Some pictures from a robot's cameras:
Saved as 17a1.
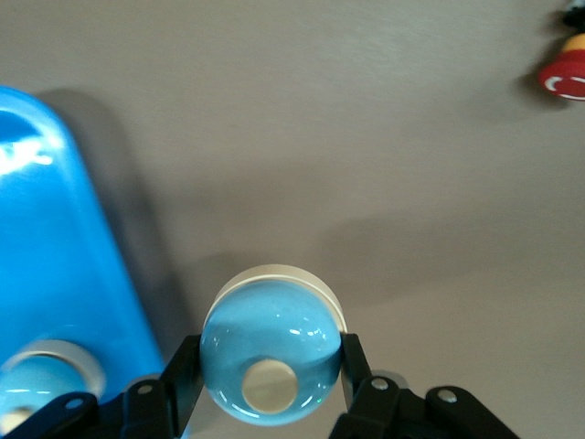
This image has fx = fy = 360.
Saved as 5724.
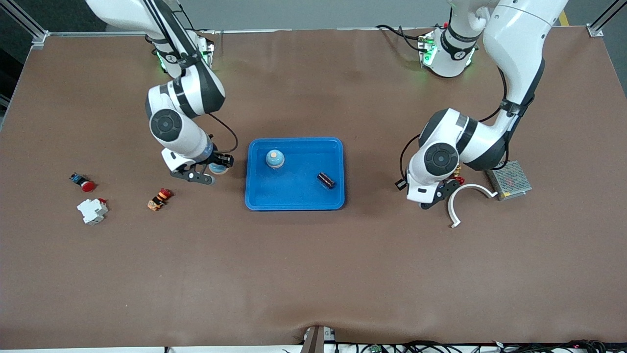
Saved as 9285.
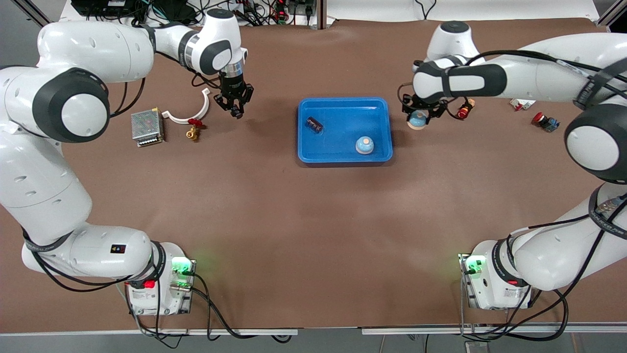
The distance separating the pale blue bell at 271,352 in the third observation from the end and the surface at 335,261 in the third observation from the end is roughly 0.13 metres.
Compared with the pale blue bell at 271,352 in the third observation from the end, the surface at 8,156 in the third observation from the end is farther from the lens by 0.09 metres.
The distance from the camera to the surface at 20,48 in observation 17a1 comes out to 0.20 metres.
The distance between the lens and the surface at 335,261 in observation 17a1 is 0.24 metres.
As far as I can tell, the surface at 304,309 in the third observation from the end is 0.13 metres from the camera.
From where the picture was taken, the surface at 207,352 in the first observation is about 0.13 metres away.
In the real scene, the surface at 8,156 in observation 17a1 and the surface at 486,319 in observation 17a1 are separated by 0.34 metres, point to point.
